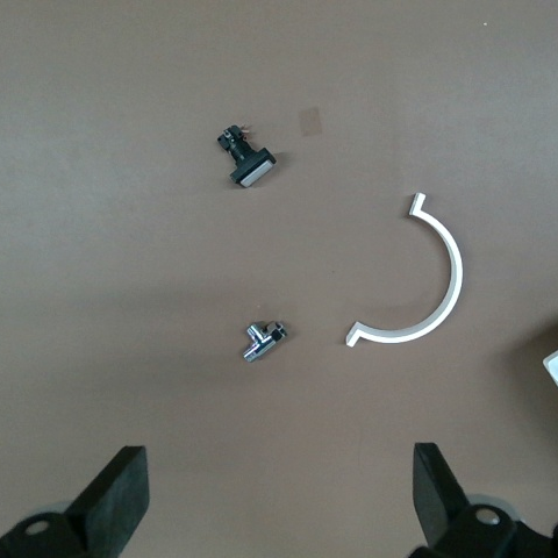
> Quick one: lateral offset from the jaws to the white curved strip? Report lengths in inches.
2.7 in right
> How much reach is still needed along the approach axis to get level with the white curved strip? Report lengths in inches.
14.3 in
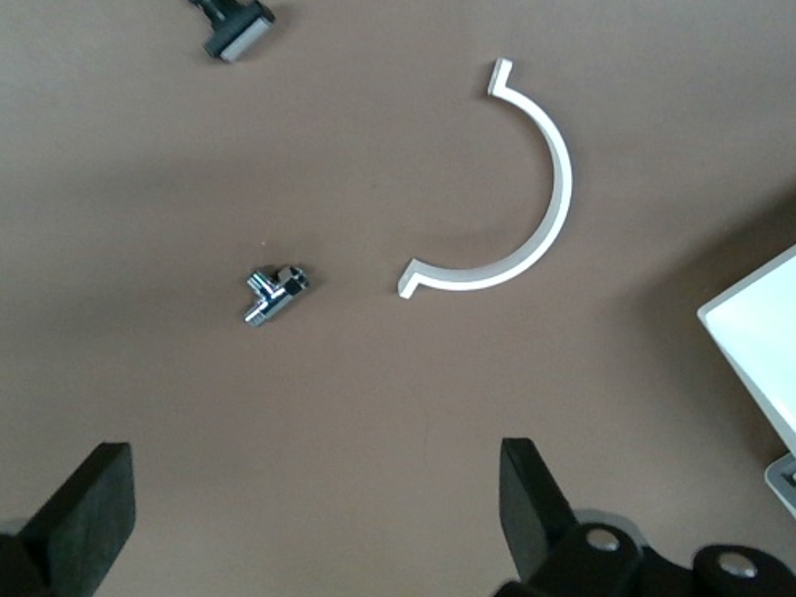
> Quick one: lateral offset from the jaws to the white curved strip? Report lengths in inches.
2.4 in right
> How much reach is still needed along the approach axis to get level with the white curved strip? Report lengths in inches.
12.5 in
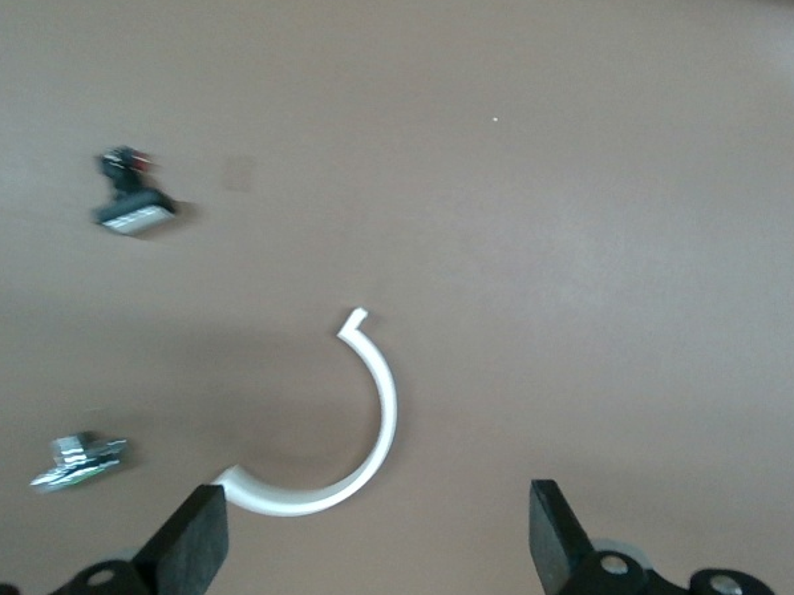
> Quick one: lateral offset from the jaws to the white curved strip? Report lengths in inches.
4.3 in left
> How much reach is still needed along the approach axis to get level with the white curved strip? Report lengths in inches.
9.3 in
